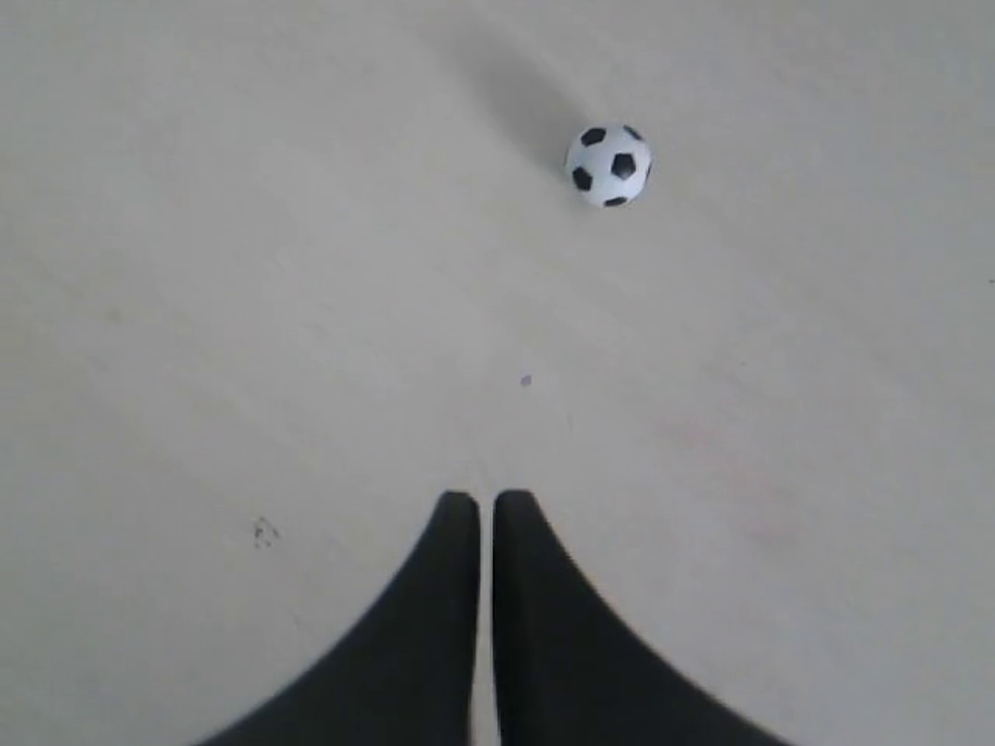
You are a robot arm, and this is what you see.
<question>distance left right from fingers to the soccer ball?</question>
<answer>right by 4.9cm</answer>
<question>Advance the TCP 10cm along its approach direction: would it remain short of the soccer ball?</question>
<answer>yes</answer>
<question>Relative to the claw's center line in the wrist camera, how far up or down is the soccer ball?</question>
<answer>up by 3.3cm</answer>
